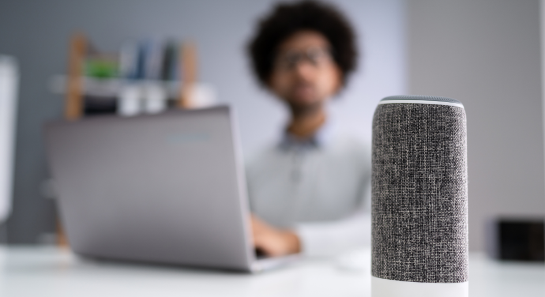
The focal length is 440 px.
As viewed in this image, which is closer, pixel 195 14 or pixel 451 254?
pixel 451 254

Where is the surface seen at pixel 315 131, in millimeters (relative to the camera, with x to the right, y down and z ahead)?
(163, -63, 1645)

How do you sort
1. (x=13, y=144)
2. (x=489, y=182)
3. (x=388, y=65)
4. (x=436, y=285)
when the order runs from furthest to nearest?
(x=388, y=65)
(x=13, y=144)
(x=489, y=182)
(x=436, y=285)

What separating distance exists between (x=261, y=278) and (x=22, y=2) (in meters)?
2.89

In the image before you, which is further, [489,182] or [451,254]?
[489,182]

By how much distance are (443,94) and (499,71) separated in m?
0.33

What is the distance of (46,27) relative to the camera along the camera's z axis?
282 cm

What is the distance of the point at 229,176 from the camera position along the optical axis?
594 millimetres

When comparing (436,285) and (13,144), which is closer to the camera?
(436,285)

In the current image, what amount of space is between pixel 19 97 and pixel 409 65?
2534 millimetres

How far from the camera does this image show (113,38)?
2.91m

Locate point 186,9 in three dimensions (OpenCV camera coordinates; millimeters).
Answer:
(-610, -987, 3092)

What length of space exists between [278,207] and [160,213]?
94 cm

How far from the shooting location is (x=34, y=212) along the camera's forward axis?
2730mm

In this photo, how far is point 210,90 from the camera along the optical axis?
9.92 feet

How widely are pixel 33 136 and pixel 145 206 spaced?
2.45m

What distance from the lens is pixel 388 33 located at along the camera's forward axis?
10.6 ft

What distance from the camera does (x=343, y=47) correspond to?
5.91 feet

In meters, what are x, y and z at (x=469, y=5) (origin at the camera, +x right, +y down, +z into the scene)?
(1.11, -0.81, 2.46)

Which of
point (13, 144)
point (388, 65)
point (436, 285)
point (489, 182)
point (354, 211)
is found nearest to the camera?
point (436, 285)

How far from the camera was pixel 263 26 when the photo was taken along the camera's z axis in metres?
1.86

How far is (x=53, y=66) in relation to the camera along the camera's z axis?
9.25ft

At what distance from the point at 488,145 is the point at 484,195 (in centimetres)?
26
